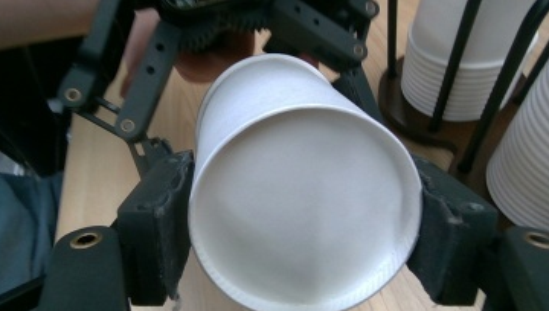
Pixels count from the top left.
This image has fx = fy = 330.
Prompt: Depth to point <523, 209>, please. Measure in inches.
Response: 7.2 inches

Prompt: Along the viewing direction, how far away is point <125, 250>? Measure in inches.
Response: 2.7 inches

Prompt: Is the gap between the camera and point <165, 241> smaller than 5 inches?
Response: yes

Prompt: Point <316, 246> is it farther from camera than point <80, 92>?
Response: no

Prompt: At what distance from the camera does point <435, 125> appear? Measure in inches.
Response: 9.4 inches

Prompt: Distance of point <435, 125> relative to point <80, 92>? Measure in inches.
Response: 8.7 inches

